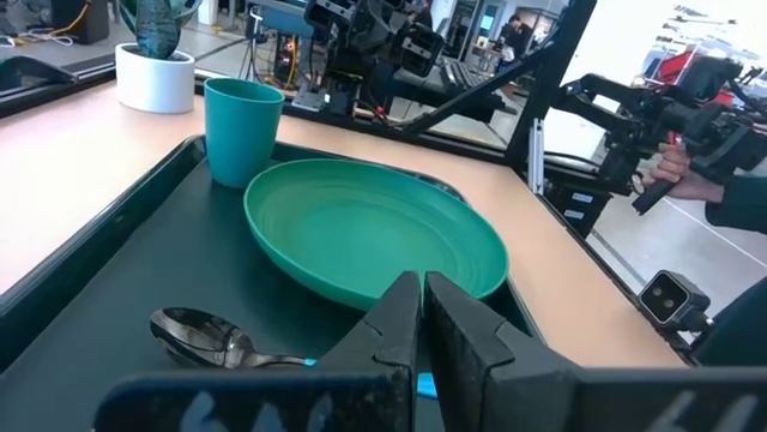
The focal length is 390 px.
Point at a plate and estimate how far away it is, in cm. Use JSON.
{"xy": [355, 223], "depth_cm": 40.2}
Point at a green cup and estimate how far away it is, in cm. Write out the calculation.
Location: (243, 102)
Edge pixels: (205, 133), (276, 133)
Span in the image = 276 - 205 = 71 px
True span ≈ 7.0 cm
Distance from the camera = focal length · true span / span in the image = 390 · 7.0 / 71 = 38.5 cm
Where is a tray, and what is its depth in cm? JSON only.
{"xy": [187, 262], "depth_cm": 30.1}
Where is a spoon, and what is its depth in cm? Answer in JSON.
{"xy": [204, 341], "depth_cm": 22.0}
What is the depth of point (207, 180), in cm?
41.5
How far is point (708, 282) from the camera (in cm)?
220.4
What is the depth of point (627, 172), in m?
0.785
